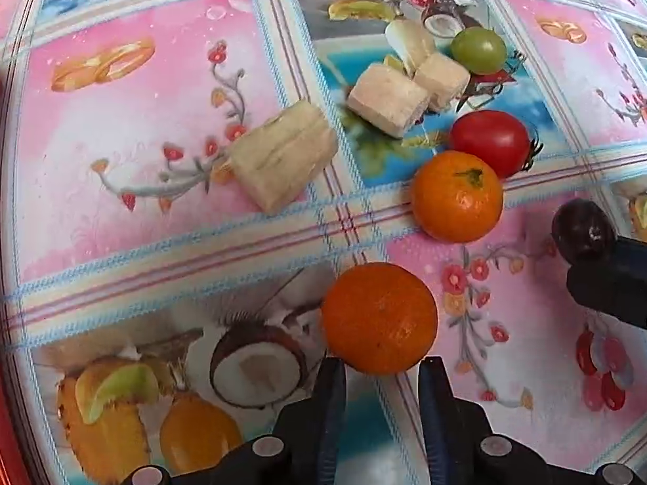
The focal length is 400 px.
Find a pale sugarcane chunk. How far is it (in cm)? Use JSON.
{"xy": [283, 155], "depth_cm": 12.5}
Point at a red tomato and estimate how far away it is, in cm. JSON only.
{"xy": [491, 141], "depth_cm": 15.1}
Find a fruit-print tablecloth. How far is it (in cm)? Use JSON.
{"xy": [139, 121], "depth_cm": 13.7}
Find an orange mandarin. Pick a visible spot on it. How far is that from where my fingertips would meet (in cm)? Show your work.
Where the fingertips would meet: at (379, 369), depth ≈ 13.1 cm
Orange mandarin: at (378, 319), depth ≈ 10.6 cm
Forward = object depth - fingertip depth = 10.6 - 13.1 = -2.5 cm
Right of the fingertips ≈ 0.0 cm
Down from the fingertips ≈ -2.0 cm
Straight-line distance = √(forward² + right² + down²) = √((-2.5)² + 0.0² + (-2.0)²) = 3.2 cm
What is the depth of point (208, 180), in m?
0.141
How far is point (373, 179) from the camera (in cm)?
16.0
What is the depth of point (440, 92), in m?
0.159
